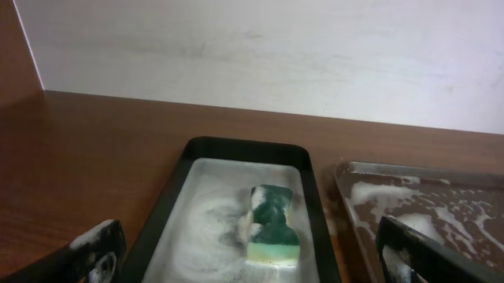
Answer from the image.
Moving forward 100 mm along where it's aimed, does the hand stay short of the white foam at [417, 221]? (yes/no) yes
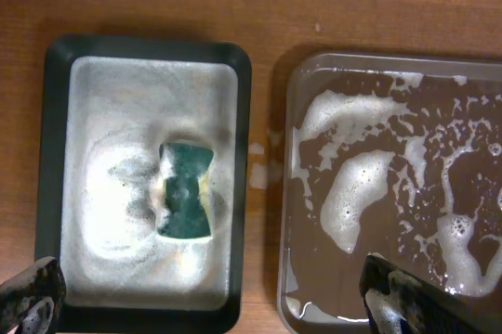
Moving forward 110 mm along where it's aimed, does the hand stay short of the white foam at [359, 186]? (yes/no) yes
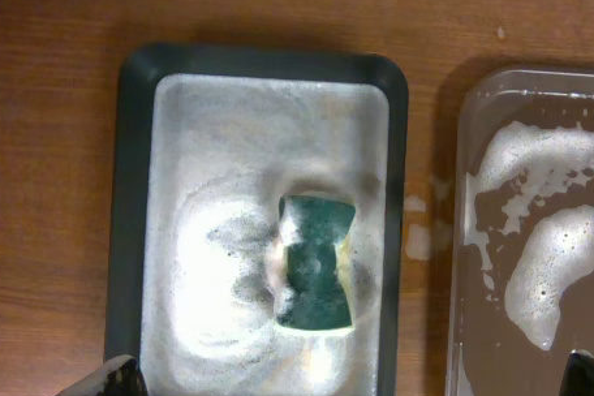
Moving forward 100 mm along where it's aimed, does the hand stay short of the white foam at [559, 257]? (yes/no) yes
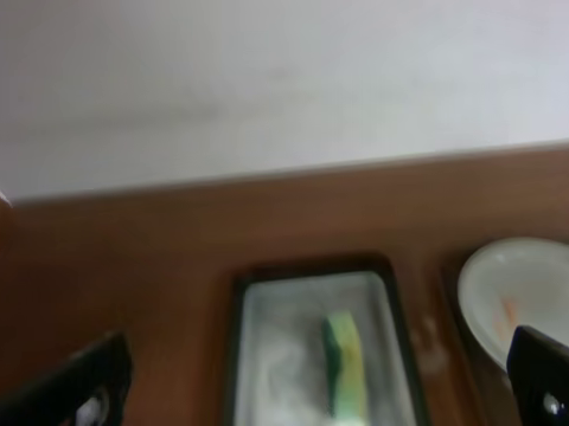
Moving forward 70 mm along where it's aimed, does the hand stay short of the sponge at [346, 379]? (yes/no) yes
